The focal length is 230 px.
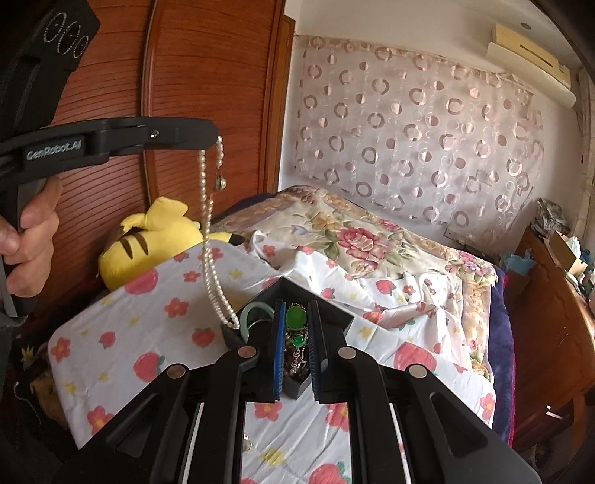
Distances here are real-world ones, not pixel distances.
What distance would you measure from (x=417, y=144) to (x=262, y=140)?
1.250 metres

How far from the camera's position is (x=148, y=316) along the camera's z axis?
317mm

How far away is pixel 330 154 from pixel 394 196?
2.301 ft

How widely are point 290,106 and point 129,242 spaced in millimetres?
1988

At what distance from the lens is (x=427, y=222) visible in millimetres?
1782

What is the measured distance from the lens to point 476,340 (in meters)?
0.611

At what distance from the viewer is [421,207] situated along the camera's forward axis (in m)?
1.757

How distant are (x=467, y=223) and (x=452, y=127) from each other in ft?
2.658

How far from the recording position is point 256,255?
812 mm

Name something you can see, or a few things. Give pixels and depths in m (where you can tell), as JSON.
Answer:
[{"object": "green pendant", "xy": [296, 317], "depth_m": 0.113}, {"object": "pearl necklace", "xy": [208, 231]}, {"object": "black box", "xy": [335, 317], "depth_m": 0.309}, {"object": "yellow plush toy", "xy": [149, 242], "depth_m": 0.631}, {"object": "pale green bangle", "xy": [253, 317]}, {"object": "wooden wardrobe", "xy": [208, 75], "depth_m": 0.707}]

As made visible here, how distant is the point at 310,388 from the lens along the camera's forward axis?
0.858 feet

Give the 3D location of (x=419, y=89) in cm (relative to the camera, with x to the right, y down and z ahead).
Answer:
(97.9, -128.3, 128.3)

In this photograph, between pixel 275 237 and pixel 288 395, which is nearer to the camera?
pixel 288 395

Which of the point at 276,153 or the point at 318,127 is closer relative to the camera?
the point at 318,127

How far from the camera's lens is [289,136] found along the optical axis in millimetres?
2102

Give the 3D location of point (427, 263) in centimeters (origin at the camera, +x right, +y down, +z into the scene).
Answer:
(64.2, 6.1, 99.2)

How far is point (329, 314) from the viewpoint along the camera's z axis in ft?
1.029

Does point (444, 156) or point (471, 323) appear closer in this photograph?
point (471, 323)
